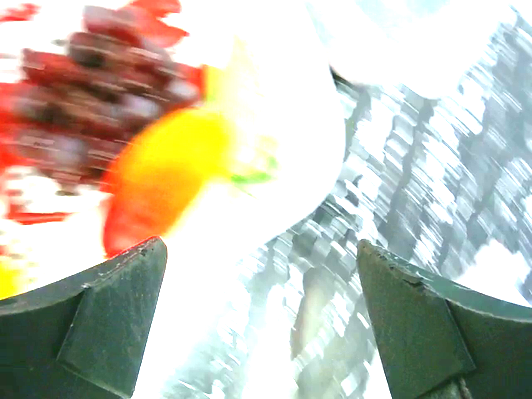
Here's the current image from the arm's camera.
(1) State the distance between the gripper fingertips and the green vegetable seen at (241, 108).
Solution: 4.9 inches
